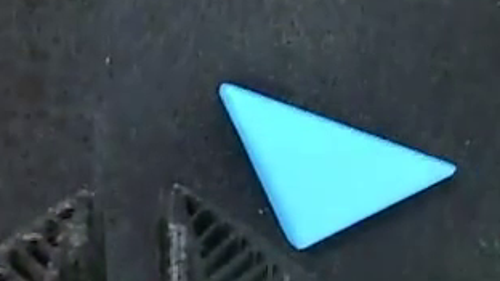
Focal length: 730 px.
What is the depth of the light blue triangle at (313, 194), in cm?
13.6
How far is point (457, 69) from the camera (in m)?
0.147
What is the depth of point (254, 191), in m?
0.145
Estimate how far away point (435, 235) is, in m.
0.148
